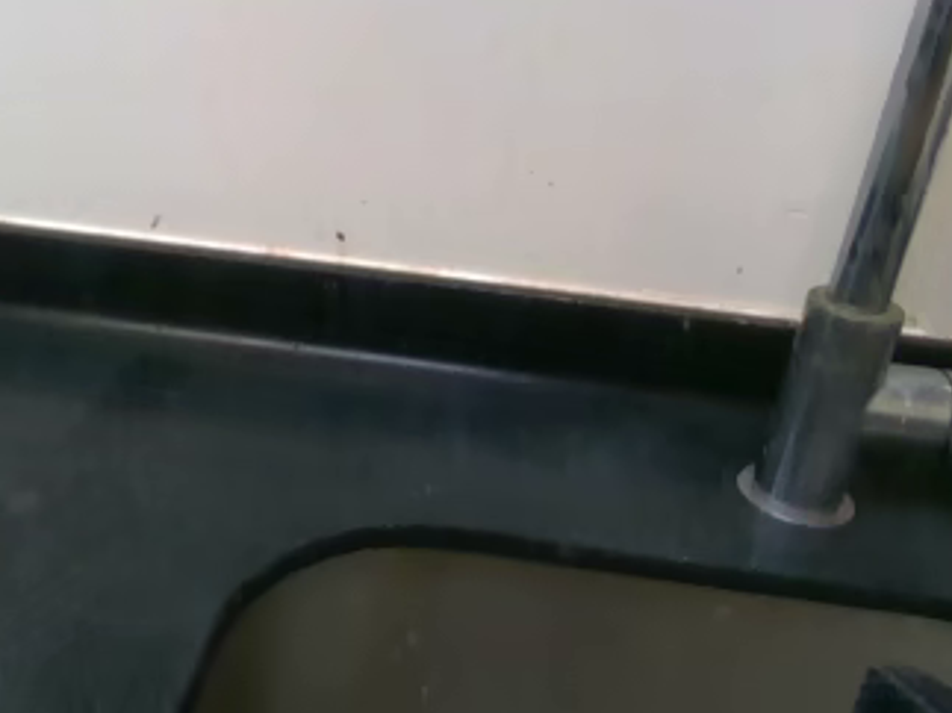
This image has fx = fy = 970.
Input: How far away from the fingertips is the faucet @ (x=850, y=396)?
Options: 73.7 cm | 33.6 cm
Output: 33.6 cm
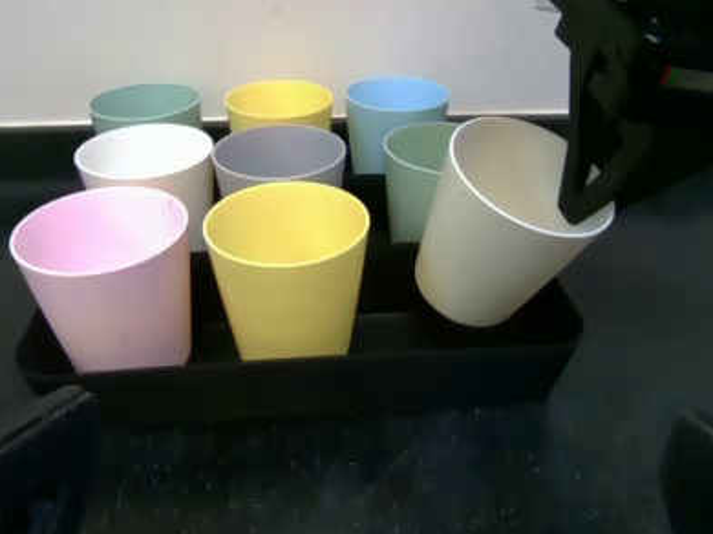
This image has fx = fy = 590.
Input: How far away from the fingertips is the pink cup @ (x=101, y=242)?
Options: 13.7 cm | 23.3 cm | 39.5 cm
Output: 23.3 cm
